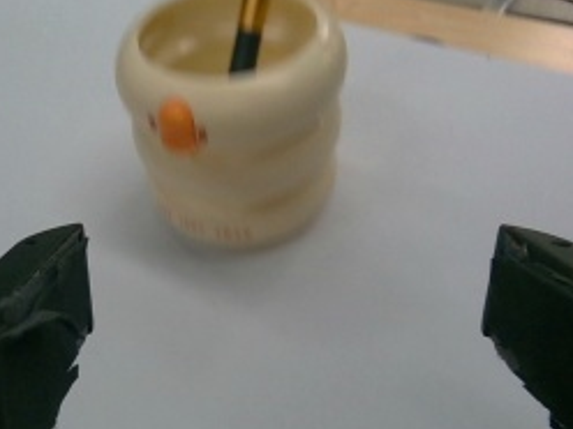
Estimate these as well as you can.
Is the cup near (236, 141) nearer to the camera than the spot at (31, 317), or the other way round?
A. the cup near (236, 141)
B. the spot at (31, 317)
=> B
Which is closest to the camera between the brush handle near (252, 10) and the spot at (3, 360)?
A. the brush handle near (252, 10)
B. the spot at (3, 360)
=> B
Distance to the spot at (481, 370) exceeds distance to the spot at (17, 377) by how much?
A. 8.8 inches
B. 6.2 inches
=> B
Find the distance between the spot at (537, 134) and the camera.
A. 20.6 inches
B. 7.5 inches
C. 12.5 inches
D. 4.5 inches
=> C
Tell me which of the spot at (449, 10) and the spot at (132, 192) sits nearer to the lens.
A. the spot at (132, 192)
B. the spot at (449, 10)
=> A
